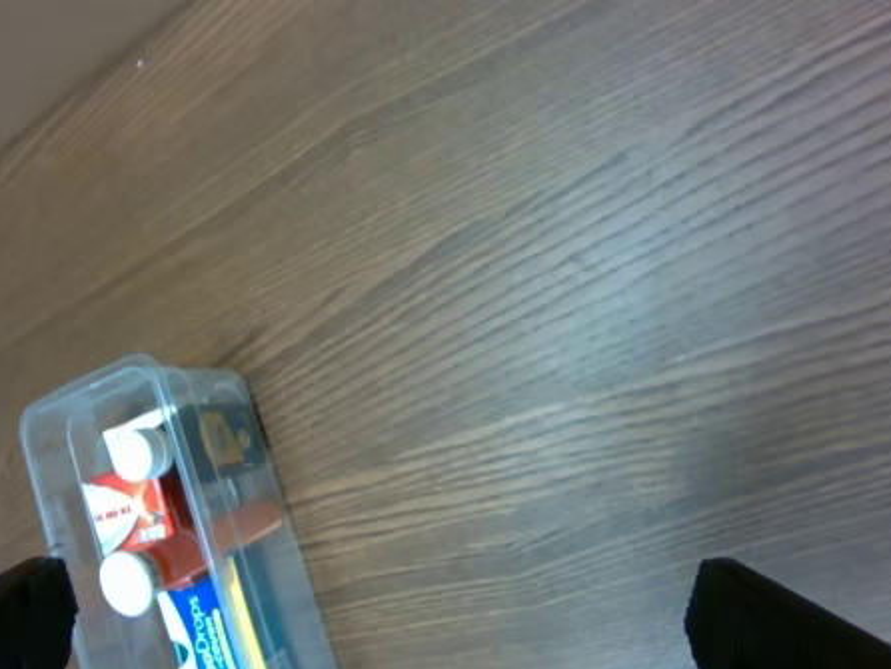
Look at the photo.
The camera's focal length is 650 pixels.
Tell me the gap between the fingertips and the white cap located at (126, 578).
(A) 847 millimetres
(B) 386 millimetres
(B) 386 millimetres
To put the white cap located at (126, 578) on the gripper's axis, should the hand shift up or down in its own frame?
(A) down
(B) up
(A) down
